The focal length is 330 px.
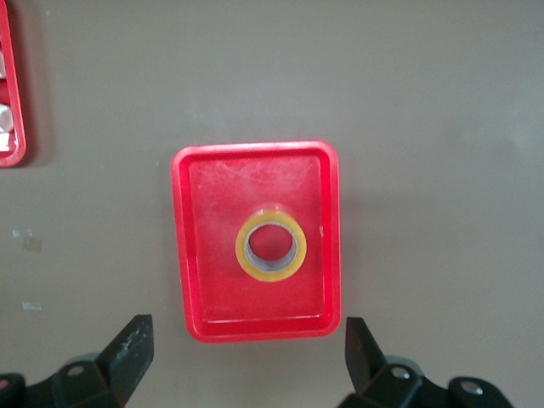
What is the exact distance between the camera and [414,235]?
57.6 cm

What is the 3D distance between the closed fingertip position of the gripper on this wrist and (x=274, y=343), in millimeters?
476

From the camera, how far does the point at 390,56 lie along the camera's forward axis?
53.4cm

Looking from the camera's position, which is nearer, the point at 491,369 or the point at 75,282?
the point at 75,282

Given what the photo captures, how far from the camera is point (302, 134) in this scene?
548 mm

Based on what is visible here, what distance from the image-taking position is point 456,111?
54.8 cm

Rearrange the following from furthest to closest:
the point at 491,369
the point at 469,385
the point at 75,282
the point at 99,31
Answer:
1. the point at 491,369
2. the point at 75,282
3. the point at 99,31
4. the point at 469,385

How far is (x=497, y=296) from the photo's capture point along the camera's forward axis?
59.5 cm

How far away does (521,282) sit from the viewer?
0.592 m

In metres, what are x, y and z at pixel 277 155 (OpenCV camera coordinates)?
(0.005, -0.083, 0.543)

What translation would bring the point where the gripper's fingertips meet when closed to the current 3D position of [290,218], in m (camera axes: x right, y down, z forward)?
(0.037, -0.039, 0.366)

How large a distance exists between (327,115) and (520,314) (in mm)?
509

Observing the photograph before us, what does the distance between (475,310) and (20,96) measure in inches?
34.12

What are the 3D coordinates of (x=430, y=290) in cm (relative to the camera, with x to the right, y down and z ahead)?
(28.2, 15.3, 59.0)

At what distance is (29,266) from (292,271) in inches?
18.11

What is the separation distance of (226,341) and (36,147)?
0.455 metres

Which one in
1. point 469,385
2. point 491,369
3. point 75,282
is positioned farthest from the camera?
point 491,369

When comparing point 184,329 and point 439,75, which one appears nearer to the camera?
point 439,75

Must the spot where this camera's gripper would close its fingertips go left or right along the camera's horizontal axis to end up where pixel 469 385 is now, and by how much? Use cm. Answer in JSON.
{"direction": "right", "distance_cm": 7.0}

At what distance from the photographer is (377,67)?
0.535 meters

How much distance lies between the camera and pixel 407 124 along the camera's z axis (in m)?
0.549

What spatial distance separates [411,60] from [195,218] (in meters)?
0.444

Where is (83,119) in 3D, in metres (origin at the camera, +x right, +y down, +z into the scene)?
(-0.314, -0.142, 0.538)

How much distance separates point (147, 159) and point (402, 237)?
0.458 metres

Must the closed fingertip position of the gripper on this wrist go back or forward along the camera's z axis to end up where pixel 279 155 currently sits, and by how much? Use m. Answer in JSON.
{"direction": "forward", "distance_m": 0.383}

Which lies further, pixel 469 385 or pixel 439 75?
pixel 439 75

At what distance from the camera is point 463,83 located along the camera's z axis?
542 millimetres
